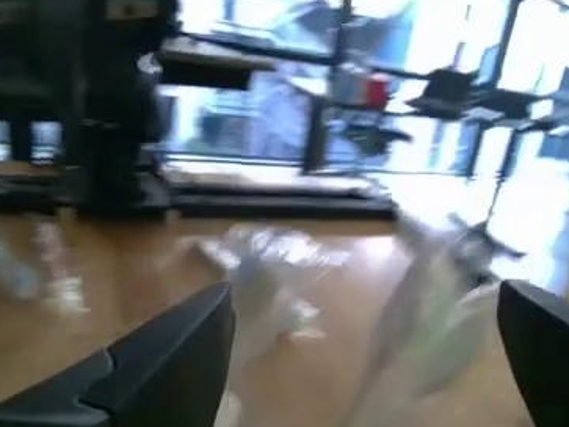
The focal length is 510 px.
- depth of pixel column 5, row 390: 0.31 meters
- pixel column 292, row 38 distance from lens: 3.45 meters
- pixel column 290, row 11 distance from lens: 3.40 meters
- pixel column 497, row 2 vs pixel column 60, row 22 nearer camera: pixel column 60, row 22
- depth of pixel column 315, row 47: 3.51 meters
